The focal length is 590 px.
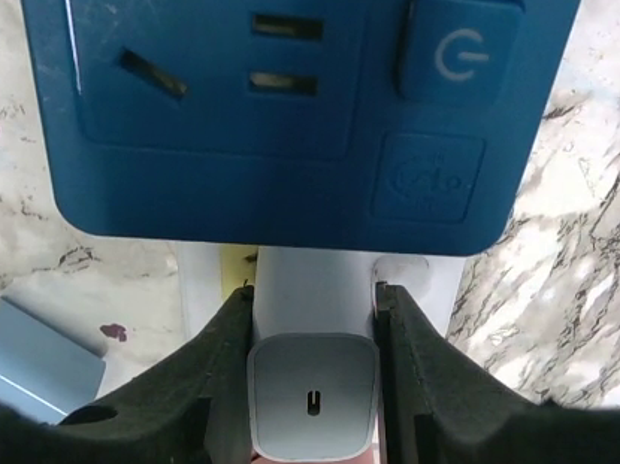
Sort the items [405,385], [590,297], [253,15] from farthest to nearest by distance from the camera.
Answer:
1. [590,297]
2. [405,385]
3. [253,15]

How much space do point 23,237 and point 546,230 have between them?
167 mm

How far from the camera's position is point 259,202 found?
0.074 m

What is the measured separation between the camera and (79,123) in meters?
0.068

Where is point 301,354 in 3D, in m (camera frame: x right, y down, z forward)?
(-0.002, 0.023, 0.112)

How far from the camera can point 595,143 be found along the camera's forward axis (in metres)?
0.172

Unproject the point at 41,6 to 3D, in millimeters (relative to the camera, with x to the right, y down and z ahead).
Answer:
(-27, -23, 61)

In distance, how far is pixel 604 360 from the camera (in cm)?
22.9

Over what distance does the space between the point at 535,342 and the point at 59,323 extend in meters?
0.174

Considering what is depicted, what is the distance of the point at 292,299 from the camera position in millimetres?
119

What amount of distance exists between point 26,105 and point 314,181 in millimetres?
120

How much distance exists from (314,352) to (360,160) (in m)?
0.052

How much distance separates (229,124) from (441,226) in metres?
0.030

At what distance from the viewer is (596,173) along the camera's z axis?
0.178m

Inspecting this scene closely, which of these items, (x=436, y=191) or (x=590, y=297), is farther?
(x=590, y=297)

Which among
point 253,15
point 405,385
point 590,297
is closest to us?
point 253,15

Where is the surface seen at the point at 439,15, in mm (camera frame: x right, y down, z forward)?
(14, -23, 60)

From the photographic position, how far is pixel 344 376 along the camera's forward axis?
112 mm

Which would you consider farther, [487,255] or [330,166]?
[487,255]

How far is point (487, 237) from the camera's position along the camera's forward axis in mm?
78

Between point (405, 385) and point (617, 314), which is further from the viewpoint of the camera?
point (617, 314)

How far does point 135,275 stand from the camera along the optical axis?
19.6cm
